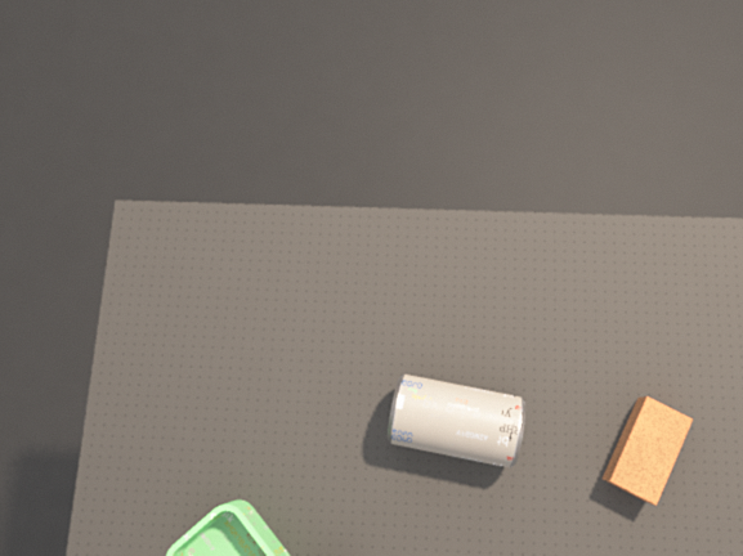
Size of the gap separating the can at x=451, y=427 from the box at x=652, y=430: 8.8 cm
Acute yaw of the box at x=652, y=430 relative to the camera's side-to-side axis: 62 degrees
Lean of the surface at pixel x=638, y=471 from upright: 90 degrees
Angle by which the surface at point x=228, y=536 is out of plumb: 90 degrees
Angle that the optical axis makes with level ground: 78 degrees
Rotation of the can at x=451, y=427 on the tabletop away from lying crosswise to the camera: 12 degrees
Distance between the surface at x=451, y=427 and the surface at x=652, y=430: 19.1 cm
